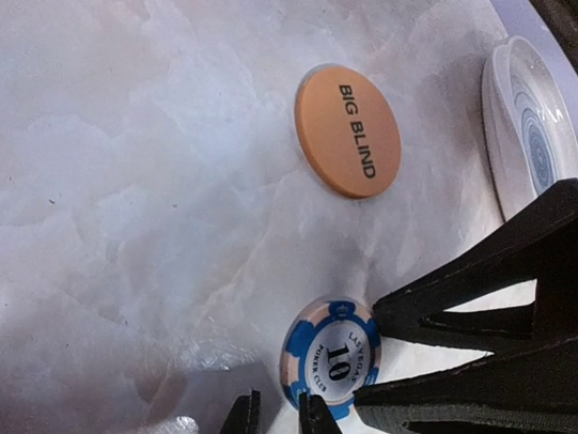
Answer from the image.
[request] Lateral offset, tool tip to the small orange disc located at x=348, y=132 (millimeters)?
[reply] right 24
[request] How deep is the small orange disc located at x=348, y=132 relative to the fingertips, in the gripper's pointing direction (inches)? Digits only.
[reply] 2.5
